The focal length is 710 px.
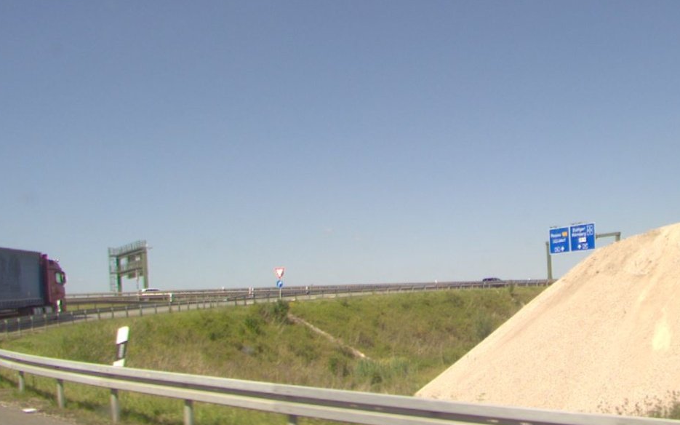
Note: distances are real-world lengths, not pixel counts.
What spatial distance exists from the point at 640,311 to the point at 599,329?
2046 mm

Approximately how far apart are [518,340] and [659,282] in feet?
24.9

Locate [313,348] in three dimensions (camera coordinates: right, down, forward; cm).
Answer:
(-194, 1028, 5670)

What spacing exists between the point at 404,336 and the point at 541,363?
37.2 meters

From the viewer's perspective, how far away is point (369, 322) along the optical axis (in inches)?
2745

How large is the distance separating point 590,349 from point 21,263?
31978 mm

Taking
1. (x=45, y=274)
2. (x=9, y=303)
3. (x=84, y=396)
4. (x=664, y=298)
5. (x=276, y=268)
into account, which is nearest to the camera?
(x=84, y=396)

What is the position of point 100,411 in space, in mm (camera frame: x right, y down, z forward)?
(-3625, 2969, 11532)

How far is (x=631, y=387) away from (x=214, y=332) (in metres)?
30.6

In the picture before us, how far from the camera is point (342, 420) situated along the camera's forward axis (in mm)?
7088

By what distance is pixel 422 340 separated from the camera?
69.0m

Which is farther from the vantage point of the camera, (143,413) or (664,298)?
(664,298)

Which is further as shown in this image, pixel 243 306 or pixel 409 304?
pixel 409 304

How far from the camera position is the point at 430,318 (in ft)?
241

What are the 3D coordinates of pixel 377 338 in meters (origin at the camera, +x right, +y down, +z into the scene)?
(3.51, 11.19, 65.58)

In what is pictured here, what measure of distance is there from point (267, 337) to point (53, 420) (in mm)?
44817

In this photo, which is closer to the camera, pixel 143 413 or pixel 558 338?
pixel 143 413

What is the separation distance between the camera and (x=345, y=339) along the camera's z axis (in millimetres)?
63491

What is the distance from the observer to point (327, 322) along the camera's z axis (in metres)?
65.8

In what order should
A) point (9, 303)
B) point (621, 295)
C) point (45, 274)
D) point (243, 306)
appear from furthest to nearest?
point (243, 306), point (45, 274), point (9, 303), point (621, 295)

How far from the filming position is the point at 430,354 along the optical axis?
6652 cm

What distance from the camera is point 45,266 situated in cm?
4747

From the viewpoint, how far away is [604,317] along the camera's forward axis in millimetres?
31752
